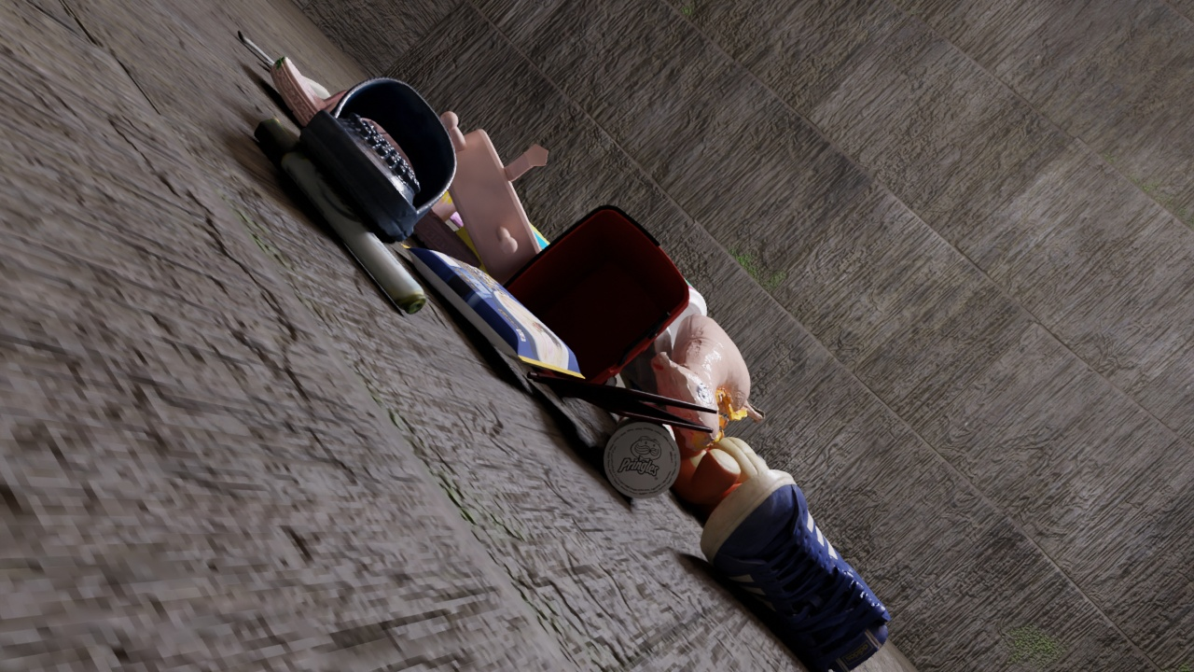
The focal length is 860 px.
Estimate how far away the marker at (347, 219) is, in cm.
46.9
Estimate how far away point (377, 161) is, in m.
0.704
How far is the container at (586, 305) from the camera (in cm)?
71.9
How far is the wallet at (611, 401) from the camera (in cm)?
61.2
